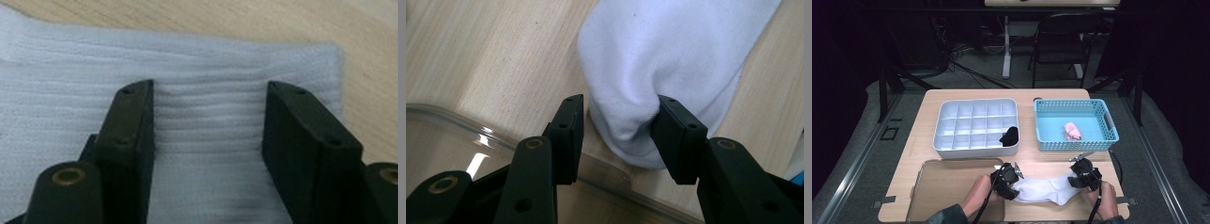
Pixel (44,121) is how far from the camera?

4.4 in

Please give distance of pixel (102,163) from pixel (341,56).

3.4 in

From the camera, how far is pixel (66,74)?

4.5 in

In terms of depth, which comes first from the camera: pixel (295,127) or pixel (93,31)?

Pixel (295,127)

Do you think pixel (341,56) or pixel (102,163) is closer to the camera?

Pixel (102,163)

What's the z-distance of pixel (53,161) from the camera?

4.3 in

distance from pixel (44,121) to pixel (295,127)?

2.8 in

Pixel (53,161) and pixel (66,74): distance?

1.0 in

